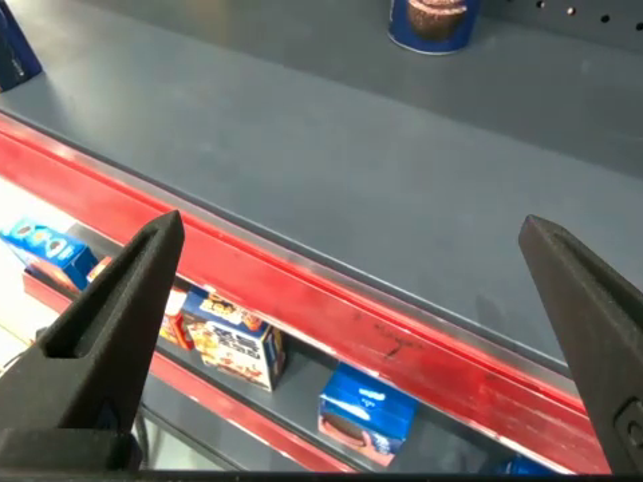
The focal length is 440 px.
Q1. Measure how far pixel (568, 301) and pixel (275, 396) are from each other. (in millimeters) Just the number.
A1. 396

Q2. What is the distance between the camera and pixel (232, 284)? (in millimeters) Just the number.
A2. 238

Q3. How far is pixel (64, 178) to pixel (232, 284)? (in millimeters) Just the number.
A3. 125

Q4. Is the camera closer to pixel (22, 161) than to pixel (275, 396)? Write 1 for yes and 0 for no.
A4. 1

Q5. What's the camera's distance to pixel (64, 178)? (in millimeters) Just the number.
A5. 263

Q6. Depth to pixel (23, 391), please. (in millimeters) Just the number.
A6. 68

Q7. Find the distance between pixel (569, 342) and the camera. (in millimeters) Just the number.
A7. 100

